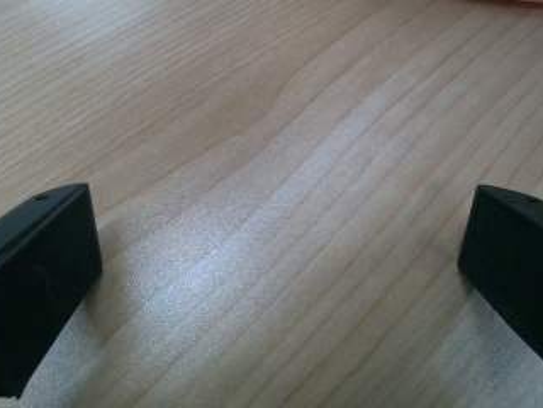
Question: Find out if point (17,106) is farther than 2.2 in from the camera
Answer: Yep

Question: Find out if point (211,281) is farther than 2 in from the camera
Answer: Yep

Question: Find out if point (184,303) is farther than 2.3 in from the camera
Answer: Yep

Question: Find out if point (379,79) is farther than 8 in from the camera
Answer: Nope

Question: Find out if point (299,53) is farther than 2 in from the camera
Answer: Yep

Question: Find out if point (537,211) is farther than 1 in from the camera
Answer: Yep

